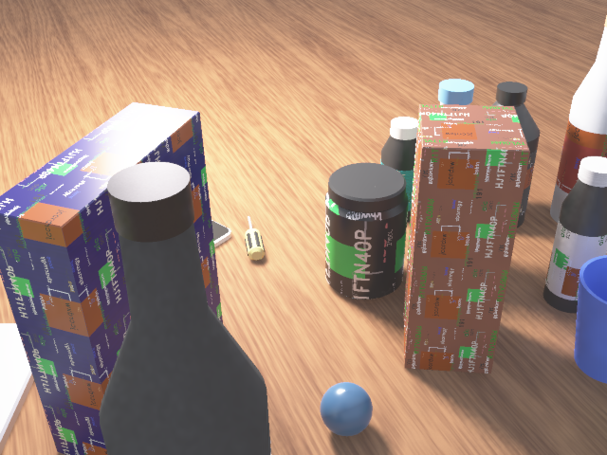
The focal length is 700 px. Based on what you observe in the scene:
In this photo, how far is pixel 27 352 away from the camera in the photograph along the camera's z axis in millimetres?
469

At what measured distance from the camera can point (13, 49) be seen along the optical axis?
4.277ft

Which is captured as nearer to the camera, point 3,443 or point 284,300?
point 3,443

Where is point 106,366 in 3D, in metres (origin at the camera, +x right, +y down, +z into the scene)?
(-0.130, 0.092, 0.462)

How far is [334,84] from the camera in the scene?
1.127 m

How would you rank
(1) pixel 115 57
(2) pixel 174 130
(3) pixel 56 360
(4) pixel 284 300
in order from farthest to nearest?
(1) pixel 115 57, (4) pixel 284 300, (2) pixel 174 130, (3) pixel 56 360

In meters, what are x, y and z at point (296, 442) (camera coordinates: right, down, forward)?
(-0.005, 0.163, 0.530)

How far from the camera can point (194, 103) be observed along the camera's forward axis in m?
1.074

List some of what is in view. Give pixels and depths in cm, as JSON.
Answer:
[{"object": "screwdriver", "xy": [254, 243], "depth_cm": 72.4}, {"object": "ball", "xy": [346, 409], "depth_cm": 51.1}, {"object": "box", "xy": [461, 234], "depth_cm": 51.3}, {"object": "jar", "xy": [365, 230], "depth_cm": 62.0}]

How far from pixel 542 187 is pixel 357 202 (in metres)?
0.335

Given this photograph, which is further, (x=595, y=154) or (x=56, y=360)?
(x=595, y=154)

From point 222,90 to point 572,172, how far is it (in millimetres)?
583

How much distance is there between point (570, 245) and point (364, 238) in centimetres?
18.0

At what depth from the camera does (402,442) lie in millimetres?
528

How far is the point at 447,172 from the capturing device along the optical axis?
0.486 m

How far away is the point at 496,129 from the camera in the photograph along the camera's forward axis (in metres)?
0.499

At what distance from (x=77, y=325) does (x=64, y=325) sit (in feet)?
0.036

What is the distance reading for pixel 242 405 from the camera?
300mm
